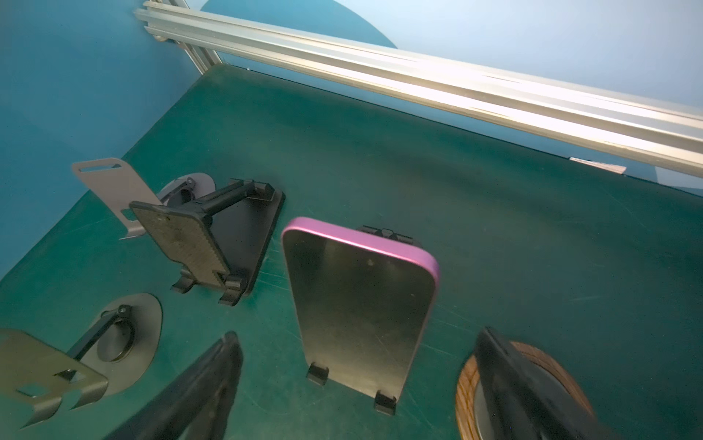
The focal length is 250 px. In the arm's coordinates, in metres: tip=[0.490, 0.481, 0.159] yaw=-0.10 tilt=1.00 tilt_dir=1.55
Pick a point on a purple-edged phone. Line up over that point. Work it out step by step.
Purple-edged phone: at (364, 280)
Going straight down, the gripper lands at: (364, 347)
Offset right in the picture ≈ 0.006 m
Offset up in the picture ≈ 0.024 m
Picture right, in the arm's axes = (cos(yaw), sin(yaw)) = (cos(-0.10), sin(-0.10)) = (0.995, -0.100)
Picture up, in the arm's axes = (-sin(yaw), cos(yaw)) = (0.100, 0.995)
Move = offset right * picture right + offset up * picture up = 0.006 * (0.995, -0.100) + 0.024 * (0.100, 0.995) = (0.008, 0.023) m
New position = tip + move = (0.490, 0.481) + (0.008, 0.023) = (0.498, 0.504) m
Length of the move = sqrt(0.008^2 + 0.023^2) = 0.024 m
Lined up to begin with (within 0.02 m)? 0.024 >= 0.02, so no
